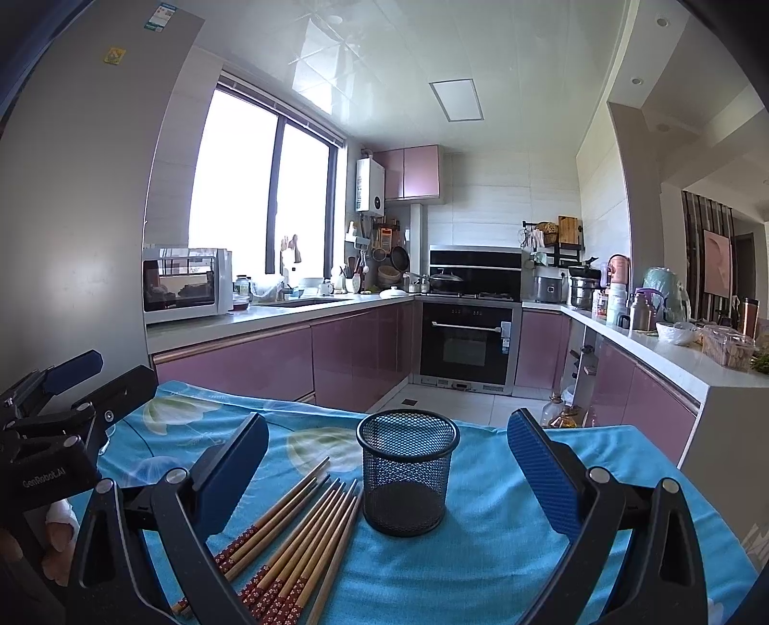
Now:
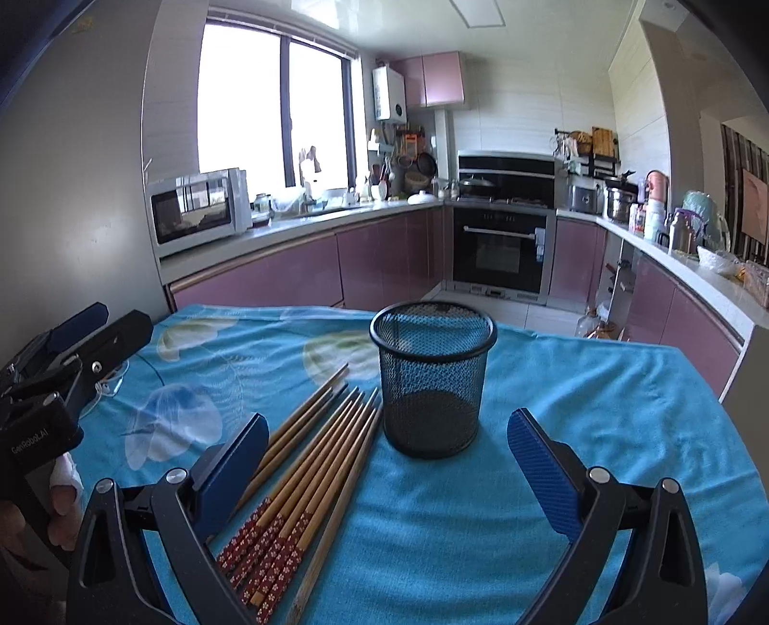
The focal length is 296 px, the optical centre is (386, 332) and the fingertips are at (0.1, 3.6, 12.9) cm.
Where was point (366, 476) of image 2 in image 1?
[351, 551]
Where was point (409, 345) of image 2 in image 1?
[386, 446]
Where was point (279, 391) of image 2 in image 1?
[267, 477]
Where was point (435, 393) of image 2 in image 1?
[408, 484]
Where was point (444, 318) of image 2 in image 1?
[415, 423]
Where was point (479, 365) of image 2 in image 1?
[445, 462]
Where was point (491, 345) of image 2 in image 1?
[455, 446]
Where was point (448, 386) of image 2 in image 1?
[419, 478]
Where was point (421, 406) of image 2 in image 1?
[396, 494]
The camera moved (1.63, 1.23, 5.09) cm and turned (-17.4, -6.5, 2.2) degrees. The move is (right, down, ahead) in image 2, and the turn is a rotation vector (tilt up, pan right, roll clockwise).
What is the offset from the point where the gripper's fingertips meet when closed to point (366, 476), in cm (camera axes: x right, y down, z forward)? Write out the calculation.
Match in image 1: (351, 551)
Lens distortion: too large to triangulate
Depth by eye ≈ 20.1 cm
Right of the camera ≈ -1.4 cm
Down from the camera ≈ 10.7 cm
Offset = (right, down, depth) - fingertips = (-1.4, 10.7, 20.1) - (0.1, 3.6, 12.9) = (-1.5, 7.1, 7.2) cm
Is that point where the fingertips would close? no
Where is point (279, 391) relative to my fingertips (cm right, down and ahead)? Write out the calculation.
Match in image 1: (267, 477)
Lens distortion: too large to triangulate
Depth by eye ≈ 29.5 cm
Right of the camera ≈ -11.3 cm
Down from the camera ≈ 6.2 cm
Offset = (right, down, depth) - fingertips = (-11.3, 6.2, 29.5) - (0.1, 3.6, 12.9) = (-11.4, 2.6, 16.6) cm
Is that point where the fingertips would close? no
